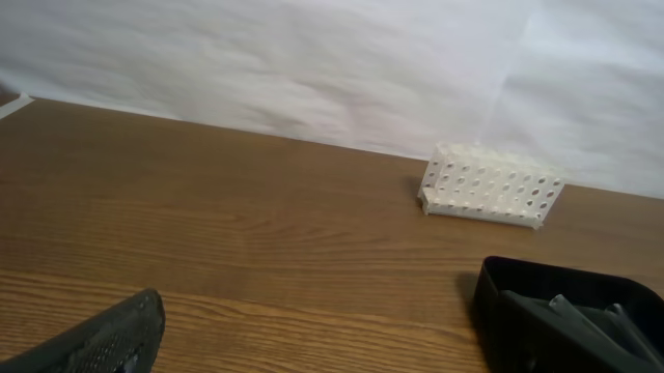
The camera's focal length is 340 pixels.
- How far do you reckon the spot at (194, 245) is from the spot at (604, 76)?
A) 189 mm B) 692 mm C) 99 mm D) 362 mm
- B)
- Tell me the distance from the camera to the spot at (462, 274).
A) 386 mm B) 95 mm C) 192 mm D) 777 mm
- A)
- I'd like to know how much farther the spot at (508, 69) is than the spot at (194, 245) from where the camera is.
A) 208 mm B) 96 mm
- A)
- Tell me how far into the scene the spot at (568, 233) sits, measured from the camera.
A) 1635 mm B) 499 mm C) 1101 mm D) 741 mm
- B)
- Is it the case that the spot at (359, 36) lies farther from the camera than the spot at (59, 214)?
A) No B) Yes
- B)
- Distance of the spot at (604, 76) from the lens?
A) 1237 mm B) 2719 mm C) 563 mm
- C)
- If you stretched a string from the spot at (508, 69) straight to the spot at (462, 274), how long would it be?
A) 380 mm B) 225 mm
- A)
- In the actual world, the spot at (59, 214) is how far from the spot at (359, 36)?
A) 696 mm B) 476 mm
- B)
